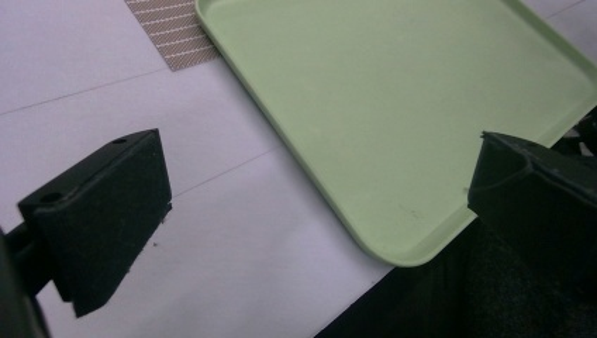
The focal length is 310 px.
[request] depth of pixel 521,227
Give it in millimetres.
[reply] It's roughly 69 mm from the lens.
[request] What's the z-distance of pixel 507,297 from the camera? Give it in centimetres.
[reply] 22.9 cm from the camera.
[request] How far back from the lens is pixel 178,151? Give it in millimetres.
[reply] The camera is 190 mm from pixel 178,151.
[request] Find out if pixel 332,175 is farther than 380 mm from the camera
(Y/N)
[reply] N
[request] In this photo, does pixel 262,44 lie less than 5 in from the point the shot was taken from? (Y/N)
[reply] N
